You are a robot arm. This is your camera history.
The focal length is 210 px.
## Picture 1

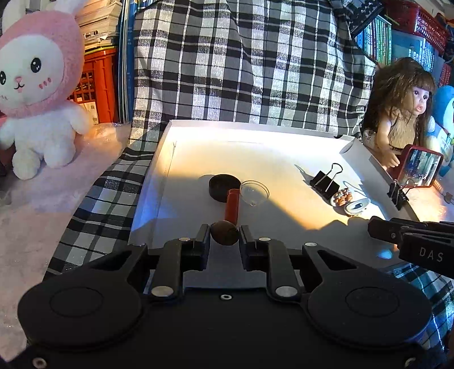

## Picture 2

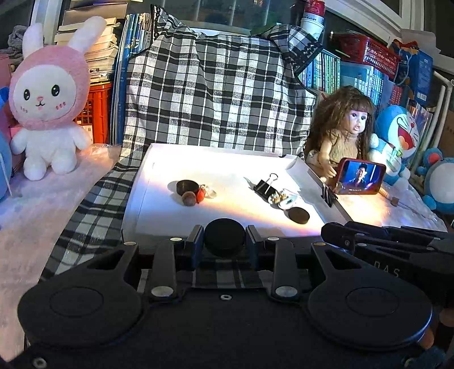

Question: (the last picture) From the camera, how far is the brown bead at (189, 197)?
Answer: Approx. 0.28 m

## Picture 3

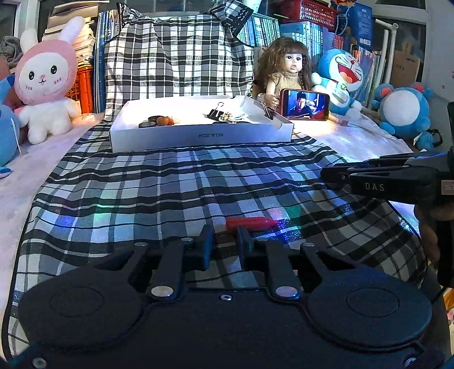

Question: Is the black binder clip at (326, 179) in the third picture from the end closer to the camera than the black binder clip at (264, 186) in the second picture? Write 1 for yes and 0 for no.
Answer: 1

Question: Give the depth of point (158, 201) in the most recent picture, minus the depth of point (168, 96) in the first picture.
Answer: -0.07 m

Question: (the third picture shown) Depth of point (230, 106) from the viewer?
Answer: Approx. 0.52 m

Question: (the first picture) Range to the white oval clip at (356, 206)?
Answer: Approx. 0.21 m

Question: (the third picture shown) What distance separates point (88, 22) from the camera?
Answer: Approx. 0.37 m

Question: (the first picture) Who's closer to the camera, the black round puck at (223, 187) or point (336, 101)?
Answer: The black round puck at (223, 187)

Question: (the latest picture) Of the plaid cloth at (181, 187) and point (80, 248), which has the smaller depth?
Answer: Point (80, 248)

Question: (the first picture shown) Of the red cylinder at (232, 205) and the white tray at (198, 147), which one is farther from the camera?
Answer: The white tray

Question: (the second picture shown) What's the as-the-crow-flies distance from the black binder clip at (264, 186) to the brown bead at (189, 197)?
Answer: Approx. 0.13 m

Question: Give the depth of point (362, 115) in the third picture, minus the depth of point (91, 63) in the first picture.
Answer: 0.34 m

